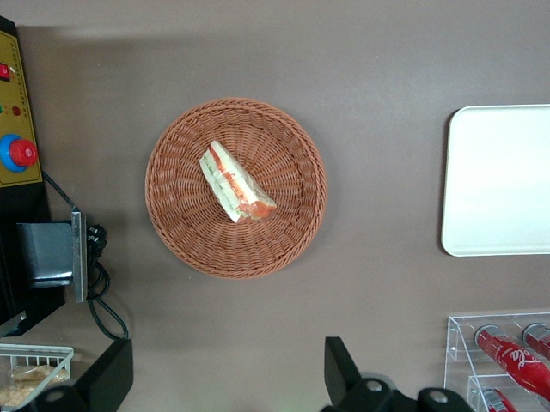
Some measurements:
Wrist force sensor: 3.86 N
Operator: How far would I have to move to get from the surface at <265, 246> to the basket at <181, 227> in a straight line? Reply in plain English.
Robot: From the surface at <265, 246> to the basket at <181, 227> it is 5.9 inches.
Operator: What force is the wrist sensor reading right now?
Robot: 3.86 N
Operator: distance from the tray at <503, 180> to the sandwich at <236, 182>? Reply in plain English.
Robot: From the tray at <503, 180> to the sandwich at <236, 182> it is 18.6 inches.
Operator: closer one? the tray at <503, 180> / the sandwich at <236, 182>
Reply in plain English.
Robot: Of the tray at <503, 180> and the sandwich at <236, 182>, the camera is closer to the sandwich.
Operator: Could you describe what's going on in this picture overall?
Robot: A grey surface is seen from above, with a round woven basket holding a wrapped sandwich-like item near the middle. A white tray and a clear bin of red bottles are on the right, while a yellow-and-black control box and a white basket with packaged food are on the left. Black gripper parts show along the bottom edge.
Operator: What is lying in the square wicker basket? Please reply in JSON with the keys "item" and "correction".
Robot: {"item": "a wrapped sandwich-like food item", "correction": "the wicker basket is round, not square"}
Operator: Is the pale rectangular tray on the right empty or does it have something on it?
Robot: The part of the tray in view is empty.
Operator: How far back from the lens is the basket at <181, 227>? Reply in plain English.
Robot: The z-distance from the camera to the basket at <181, 227> is 22.8 inches.
